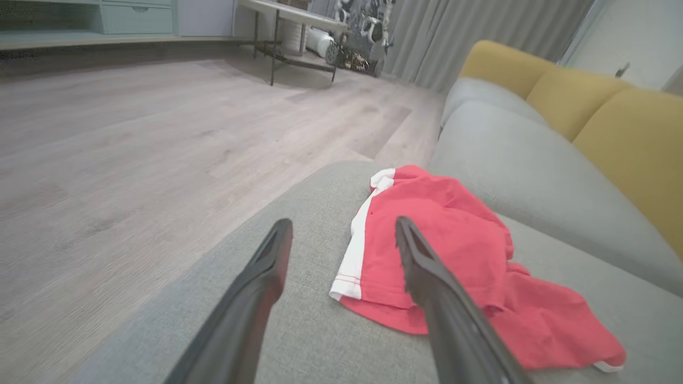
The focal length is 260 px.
### between the spot at [248, 167] and the spot at [486, 61] which is further from camera
The spot at [486, 61]

### Please report how much more distance separates the camera from the spot at [65, 335] than from the spot at [392, 216]. I need it in inches.
6 in

### Range to the spot at [420, 131], in inches?
74 in

### Which of the spot at [199, 236] and the spot at [145, 25] is at the greater distance from the camera?
The spot at [145, 25]

### How long would a straight line from the spot at [248, 167] to the spot at [392, 216] be, in inches?
33 in

